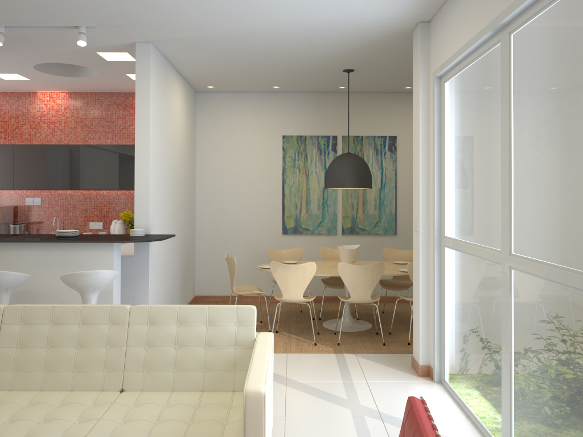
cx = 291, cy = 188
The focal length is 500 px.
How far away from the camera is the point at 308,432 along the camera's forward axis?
3.44m

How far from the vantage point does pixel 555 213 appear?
2503 mm

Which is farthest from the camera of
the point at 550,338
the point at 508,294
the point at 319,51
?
the point at 319,51

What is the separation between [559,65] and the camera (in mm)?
2469

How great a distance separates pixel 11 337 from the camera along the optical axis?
3.07 m

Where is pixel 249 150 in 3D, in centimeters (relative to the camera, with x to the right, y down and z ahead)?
(-65, -58, 767)

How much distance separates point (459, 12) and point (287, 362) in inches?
136

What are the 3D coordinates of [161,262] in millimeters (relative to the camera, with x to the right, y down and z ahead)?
(-1455, 830, 5663)

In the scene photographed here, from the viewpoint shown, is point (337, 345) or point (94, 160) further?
point (94, 160)

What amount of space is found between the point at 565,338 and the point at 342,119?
18.3 ft

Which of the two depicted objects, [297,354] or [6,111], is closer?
[297,354]

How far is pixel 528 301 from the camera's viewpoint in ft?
9.15

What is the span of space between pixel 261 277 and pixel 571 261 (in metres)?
5.66

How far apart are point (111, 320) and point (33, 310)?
1.62ft

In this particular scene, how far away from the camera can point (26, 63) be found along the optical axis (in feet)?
19.9

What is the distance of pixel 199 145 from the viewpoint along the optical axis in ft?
25.2

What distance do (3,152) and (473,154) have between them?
6.63 m

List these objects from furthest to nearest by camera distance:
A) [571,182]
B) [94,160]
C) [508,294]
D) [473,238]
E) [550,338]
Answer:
1. [94,160]
2. [473,238]
3. [508,294]
4. [550,338]
5. [571,182]

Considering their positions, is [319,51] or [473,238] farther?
[319,51]

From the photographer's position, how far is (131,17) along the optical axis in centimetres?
450

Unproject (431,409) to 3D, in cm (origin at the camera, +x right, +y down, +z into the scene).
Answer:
(106, 167, 381)

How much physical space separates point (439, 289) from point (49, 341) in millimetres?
3040

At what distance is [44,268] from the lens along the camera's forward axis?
4537 millimetres
